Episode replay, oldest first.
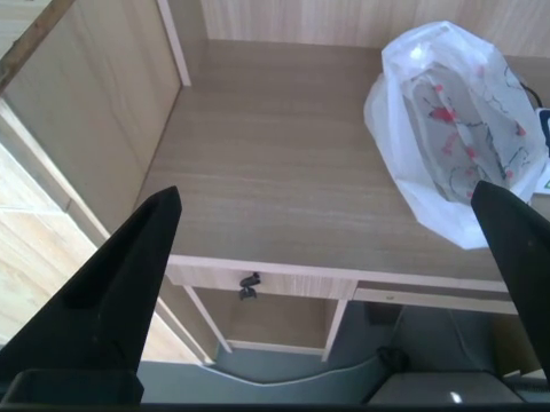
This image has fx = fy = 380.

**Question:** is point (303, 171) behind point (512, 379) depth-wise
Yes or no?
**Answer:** no

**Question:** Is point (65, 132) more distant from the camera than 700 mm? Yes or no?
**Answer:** no

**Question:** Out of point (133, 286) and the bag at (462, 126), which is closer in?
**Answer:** point (133, 286)

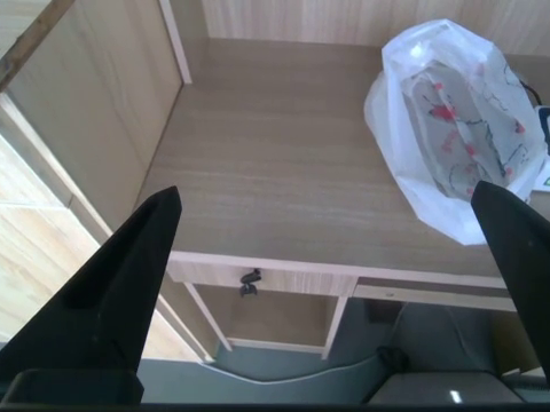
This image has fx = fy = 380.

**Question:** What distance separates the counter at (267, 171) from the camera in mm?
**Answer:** 540

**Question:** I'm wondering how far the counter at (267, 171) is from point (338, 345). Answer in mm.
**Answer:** 699

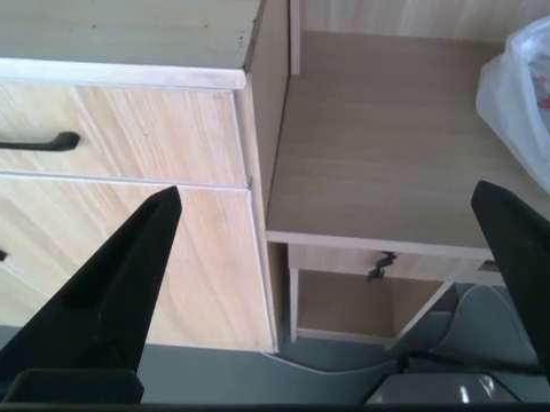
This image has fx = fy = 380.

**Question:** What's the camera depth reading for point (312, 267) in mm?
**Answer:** 590

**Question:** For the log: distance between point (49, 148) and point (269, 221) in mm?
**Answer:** 253

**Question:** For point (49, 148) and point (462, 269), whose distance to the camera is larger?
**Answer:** point (462, 269)

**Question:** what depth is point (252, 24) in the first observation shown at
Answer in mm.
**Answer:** 688

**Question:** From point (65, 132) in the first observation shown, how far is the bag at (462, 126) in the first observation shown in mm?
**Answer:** 504

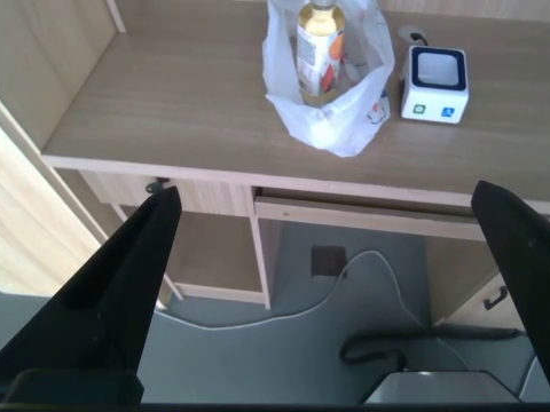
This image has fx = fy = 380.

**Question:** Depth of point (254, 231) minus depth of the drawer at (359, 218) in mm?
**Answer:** 118

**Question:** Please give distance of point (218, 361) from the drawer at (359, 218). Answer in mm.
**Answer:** 660

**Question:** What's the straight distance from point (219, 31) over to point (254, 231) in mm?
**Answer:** 391

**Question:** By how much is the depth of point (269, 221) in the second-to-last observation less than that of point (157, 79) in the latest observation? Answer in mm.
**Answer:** 168

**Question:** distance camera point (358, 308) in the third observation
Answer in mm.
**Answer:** 999

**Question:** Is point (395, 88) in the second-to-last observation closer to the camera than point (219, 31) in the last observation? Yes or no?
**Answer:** yes

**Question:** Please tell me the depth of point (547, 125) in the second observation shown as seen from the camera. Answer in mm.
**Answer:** 499

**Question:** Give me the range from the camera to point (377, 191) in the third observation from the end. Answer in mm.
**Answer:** 515

